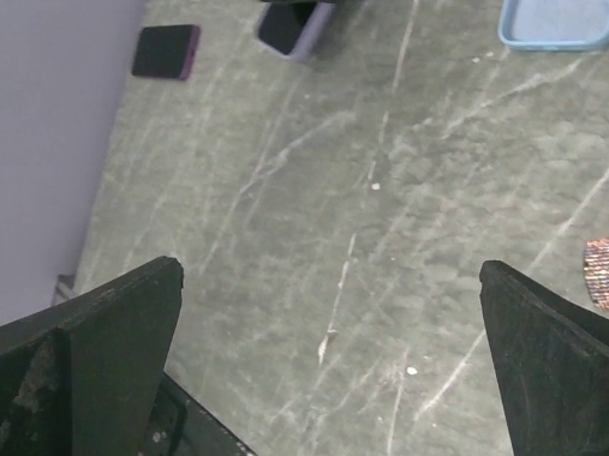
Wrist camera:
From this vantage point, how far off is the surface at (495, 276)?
Approx. 5.1 inches.
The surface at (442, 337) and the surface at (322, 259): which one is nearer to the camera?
The surface at (442, 337).
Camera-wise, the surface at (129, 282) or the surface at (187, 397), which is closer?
The surface at (129, 282).
